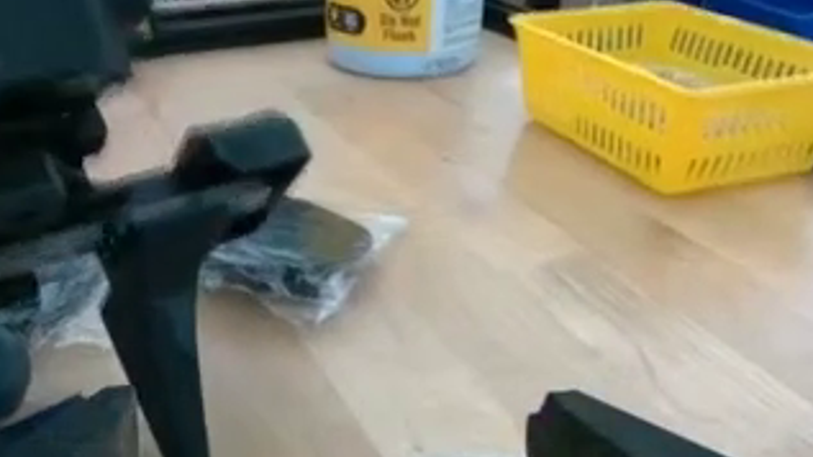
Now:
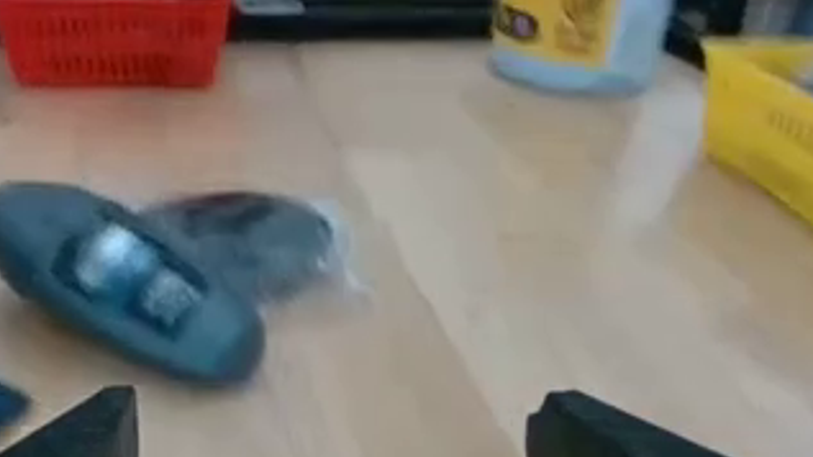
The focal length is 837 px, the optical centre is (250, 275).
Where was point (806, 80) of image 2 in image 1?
[603, 42]
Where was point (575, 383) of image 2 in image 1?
[413, 347]
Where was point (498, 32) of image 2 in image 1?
[331, 29]
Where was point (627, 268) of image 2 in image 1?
[459, 234]
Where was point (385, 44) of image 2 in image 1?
[228, 53]
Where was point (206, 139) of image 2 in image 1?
hidden
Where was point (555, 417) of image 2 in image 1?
on the gripper
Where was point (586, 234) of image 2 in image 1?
[421, 208]
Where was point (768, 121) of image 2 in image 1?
[575, 83]
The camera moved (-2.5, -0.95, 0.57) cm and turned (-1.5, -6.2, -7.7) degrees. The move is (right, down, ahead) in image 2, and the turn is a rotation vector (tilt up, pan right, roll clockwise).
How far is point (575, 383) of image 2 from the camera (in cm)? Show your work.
In image 1: (413, 347)
Lens distortion: small
Corrected for the turn = (413, 347) rotated by (1.5, 6.2, 7.7) degrees = (499, 355)
Parallax in x = 499 - 575 = -76 px
Pixels from centre = 499 - 250 = 249 px
Depth = (focal length * move right - pixels from centre * move ahead) / parallax = (837 * (-2.5) - 249 * 0.57) / (-76) = (-2092.5 - 141.93) / (-76) = -2234.43 / (-76) = 29.4 cm
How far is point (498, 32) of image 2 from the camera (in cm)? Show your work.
In image 1: (331, 29)
Lens distortion: small
Corrected for the turn = (331, 29) rotated by (1.5, 6.2, 7.7) degrees = (459, 20)
Parallax in x = 459 - 498 = -39 px
Pixels from centre = 459 - 250 = 209 px
Depth = (focal length * move right - pixels from centre * move ahead) / parallax = (837 * (-2.5) - 209 * 0.57) / (-39) = (-2092.5 - 119.13) / (-39) = -2211.63 / (-39) = 56.7 cm
